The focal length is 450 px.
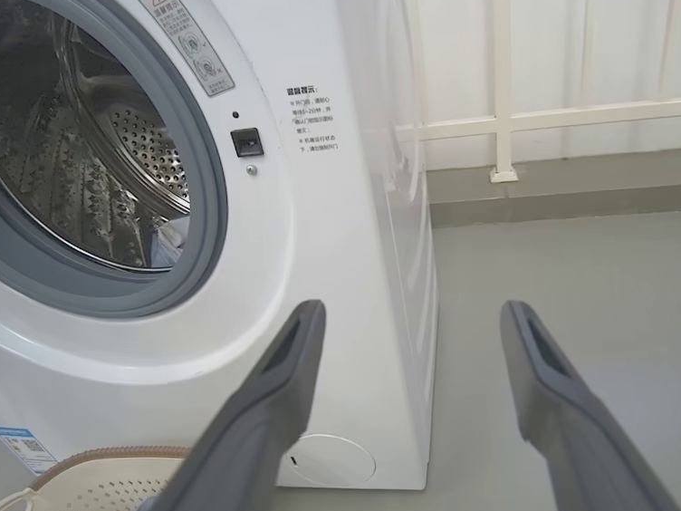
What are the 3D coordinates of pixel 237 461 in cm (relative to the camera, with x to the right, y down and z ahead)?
(-1.4, 2.9, 6.7)

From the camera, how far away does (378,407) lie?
0.468 m

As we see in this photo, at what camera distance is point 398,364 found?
42.9 centimetres

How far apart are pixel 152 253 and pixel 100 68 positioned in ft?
1.001

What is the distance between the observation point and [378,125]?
362mm

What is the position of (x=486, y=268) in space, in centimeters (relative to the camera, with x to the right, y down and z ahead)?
(31.5, 2.9, 93.0)

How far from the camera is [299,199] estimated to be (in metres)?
0.355

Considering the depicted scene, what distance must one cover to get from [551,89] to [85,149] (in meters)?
0.984

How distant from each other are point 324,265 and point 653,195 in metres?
0.947

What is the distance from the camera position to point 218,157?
0.374m

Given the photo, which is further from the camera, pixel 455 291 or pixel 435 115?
pixel 435 115

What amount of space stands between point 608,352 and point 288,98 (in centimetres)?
63.6

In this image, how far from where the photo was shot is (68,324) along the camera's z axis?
0.523m

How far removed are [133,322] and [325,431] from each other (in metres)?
0.238

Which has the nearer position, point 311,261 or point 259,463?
point 259,463

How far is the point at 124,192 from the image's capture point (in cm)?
73.6

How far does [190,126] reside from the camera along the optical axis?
359mm

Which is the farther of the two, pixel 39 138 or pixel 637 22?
pixel 637 22

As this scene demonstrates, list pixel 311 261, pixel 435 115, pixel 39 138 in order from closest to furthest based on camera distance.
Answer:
1. pixel 311 261
2. pixel 39 138
3. pixel 435 115

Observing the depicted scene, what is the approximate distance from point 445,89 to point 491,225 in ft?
1.168

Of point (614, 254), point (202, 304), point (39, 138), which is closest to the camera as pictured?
point (202, 304)

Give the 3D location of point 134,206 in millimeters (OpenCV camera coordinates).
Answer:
(-308, -75, 709)

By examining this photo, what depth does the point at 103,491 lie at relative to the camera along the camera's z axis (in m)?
0.571
